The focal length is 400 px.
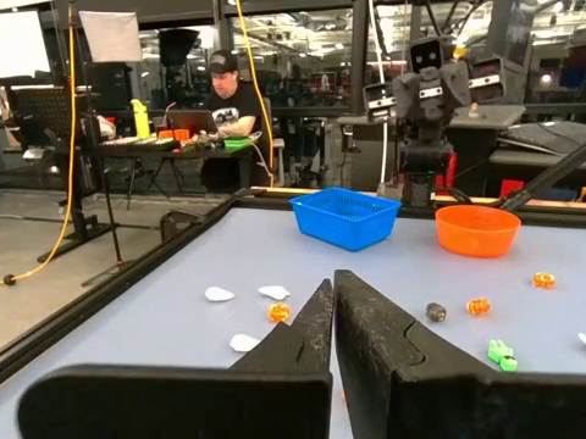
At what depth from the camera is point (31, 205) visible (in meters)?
3.605

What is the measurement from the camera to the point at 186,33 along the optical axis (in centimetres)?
309.5

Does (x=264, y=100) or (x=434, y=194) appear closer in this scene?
(x=434, y=194)

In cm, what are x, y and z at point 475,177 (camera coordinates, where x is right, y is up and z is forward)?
(47.0, 10.8, 102.4)

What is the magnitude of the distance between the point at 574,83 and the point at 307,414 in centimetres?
405.9

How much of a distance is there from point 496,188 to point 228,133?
5.502 ft

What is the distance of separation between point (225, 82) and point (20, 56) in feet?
5.659

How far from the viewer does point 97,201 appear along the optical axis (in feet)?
10.701

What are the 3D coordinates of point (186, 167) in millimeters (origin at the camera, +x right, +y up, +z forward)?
(-1019, 493, 3754)

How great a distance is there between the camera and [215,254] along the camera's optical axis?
1.947 feet

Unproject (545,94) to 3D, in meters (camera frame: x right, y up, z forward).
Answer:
(2.072, 1.029, 3.266)

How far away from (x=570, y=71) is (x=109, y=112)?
11.675ft

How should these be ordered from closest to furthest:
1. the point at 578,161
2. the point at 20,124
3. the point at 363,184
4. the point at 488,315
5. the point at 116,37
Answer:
the point at 488,315 < the point at 578,161 < the point at 363,184 < the point at 20,124 < the point at 116,37

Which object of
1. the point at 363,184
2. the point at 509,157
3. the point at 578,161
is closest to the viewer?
the point at 578,161

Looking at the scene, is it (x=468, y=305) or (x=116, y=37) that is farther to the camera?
(x=116, y=37)

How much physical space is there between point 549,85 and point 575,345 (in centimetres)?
361.2

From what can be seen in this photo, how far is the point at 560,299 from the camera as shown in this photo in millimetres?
454

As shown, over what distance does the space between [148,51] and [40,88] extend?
132.4 cm

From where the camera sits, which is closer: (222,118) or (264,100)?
(222,118)

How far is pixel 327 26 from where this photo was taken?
310.4 cm

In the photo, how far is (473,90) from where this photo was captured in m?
0.546

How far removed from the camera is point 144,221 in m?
3.179

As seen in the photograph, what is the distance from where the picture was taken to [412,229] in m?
0.674
